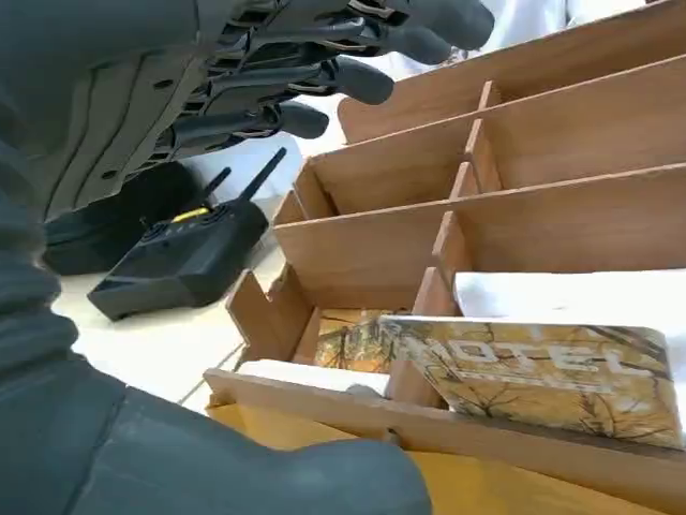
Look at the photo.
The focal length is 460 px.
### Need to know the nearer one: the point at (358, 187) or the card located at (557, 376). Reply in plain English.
In this photo, of the point at (358, 187) and the card located at (557, 376), the one closer to the camera is the card located at (557, 376).

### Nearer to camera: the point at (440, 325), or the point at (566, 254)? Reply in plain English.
Measured from the camera, the closer of the point at (440, 325) and the point at (566, 254) is the point at (440, 325).

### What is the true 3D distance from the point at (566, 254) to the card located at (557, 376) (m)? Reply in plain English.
The 3D distance between the point at (566, 254) and the card located at (557, 376) comes to 0.083 meters.

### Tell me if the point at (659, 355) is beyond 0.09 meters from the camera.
No

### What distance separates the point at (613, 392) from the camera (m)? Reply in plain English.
The point at (613, 392) has a depth from the camera of 0.080 meters.

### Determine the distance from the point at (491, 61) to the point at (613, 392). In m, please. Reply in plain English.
The point at (613, 392) lies at a distance from the point at (491, 61) of about 0.166 meters.

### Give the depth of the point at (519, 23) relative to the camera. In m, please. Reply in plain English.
The distance from the camera to the point at (519, 23) comes out to 0.689 meters.

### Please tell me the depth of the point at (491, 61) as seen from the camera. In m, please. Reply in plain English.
The camera is separated from the point at (491, 61) by 0.201 meters.

